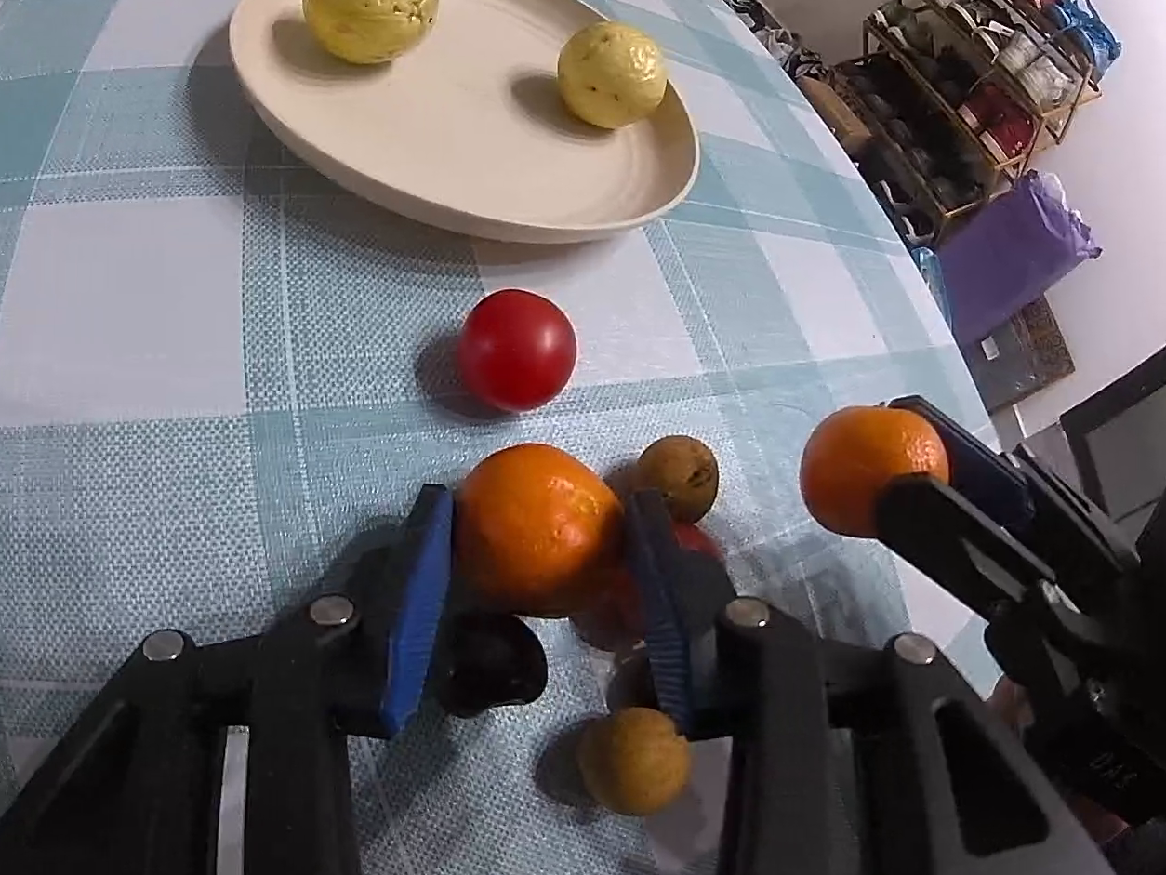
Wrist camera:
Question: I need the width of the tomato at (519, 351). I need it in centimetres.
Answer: about 3.6 centimetres

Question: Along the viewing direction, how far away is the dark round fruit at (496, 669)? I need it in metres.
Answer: about 0.123 metres

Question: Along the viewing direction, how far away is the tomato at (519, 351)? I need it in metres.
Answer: about 0.165 metres

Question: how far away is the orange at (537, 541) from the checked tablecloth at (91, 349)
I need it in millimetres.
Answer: about 142 millimetres

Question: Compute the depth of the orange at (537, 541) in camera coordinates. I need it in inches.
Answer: about 4.8 inches

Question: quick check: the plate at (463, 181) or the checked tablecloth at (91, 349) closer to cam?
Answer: the checked tablecloth

